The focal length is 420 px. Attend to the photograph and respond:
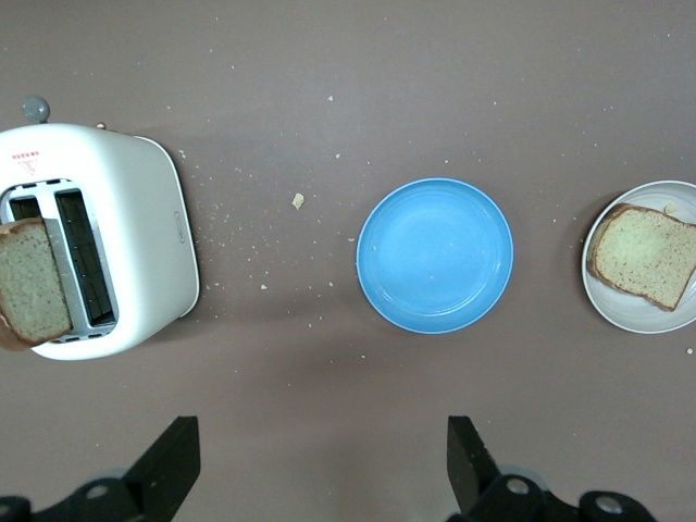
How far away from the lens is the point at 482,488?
112 millimetres

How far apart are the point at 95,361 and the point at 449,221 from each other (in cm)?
51.4

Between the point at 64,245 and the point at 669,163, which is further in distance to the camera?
the point at 669,163

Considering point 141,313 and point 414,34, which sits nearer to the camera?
point 141,313

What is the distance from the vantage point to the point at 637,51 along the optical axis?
0.516m

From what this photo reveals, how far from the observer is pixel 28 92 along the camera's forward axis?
512 mm

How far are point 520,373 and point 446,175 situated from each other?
29.3 centimetres

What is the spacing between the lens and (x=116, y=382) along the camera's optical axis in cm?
57.8

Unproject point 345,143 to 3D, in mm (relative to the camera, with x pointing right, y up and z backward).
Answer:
(-8, 154, -529)

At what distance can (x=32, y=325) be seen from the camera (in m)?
0.354

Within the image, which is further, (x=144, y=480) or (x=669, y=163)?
(x=669, y=163)

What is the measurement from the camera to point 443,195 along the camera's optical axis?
53.1cm

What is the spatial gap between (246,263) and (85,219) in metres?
0.195

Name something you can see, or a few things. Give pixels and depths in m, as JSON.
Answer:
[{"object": "toaster", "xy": [143, 218], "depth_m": 0.418}]

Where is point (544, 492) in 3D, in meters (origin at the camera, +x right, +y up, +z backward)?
(0.047, -0.055, -0.102)

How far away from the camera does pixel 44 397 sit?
1.904 ft

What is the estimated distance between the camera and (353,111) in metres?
0.522

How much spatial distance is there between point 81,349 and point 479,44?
554mm
